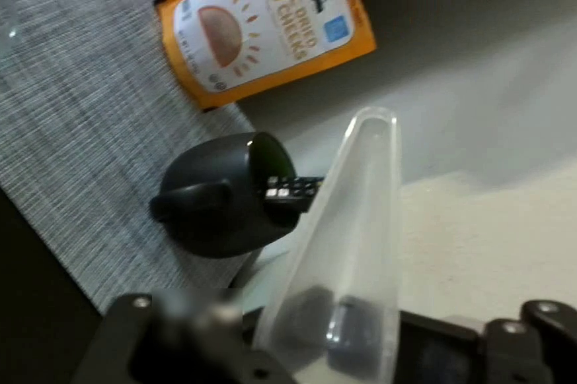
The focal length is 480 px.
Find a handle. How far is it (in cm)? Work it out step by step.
Pixel: (203, 196)
Edges: (150, 209), (231, 191)
Size in pixels = sqrt((231 - 150)^2 + (209 - 191)^2) = 83 px
Physical size ≈ 6.4 cm
Distance from the camera = focal length * physical size / size in pixels = 480 * 6.4 / 83 = 37.0 cm
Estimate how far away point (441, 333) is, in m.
0.133
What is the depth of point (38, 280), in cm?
32.2
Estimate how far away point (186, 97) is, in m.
0.516
